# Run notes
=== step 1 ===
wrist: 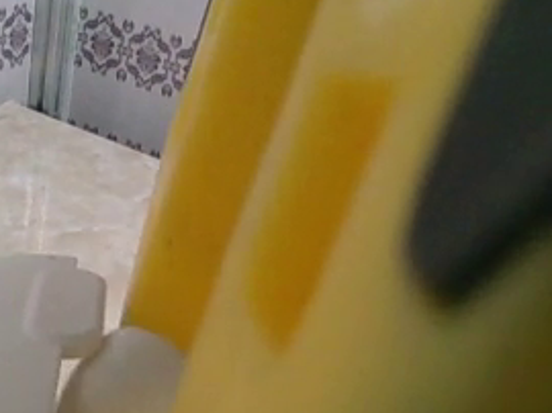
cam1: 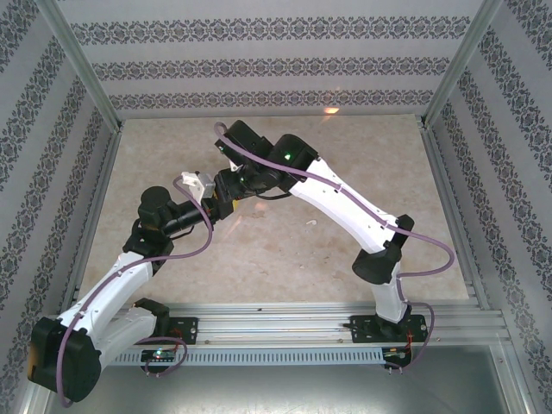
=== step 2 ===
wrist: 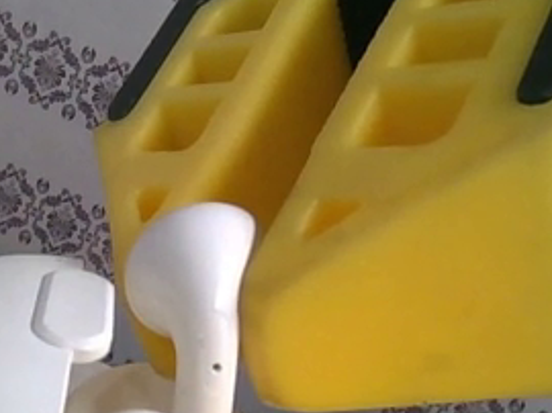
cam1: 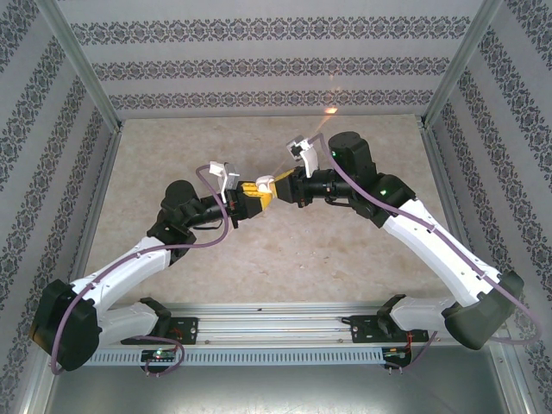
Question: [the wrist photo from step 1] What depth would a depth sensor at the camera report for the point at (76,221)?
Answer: 67.8 centimetres

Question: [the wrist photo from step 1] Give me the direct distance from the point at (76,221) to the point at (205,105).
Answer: 62.0 centimetres

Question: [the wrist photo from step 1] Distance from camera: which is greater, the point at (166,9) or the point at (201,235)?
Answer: The point at (166,9)

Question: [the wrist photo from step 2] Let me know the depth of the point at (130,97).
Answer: 11.8 centimetres

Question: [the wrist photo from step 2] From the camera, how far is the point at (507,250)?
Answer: 8.1 centimetres

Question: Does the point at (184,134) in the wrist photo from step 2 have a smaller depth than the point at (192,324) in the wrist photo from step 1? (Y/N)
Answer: N

